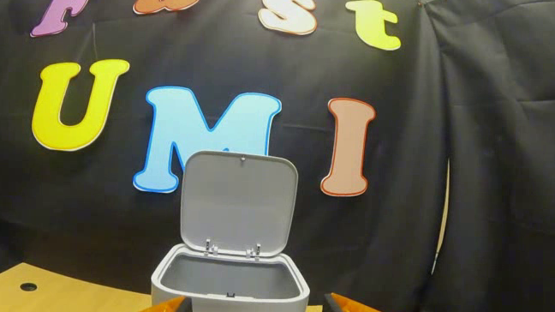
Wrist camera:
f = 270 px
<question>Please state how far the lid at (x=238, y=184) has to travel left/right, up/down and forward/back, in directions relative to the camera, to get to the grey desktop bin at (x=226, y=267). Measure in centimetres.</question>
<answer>left by 2.4 centimeters / down by 16.6 centimeters / forward by 1.6 centimeters</answer>
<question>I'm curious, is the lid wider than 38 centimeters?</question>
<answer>no</answer>
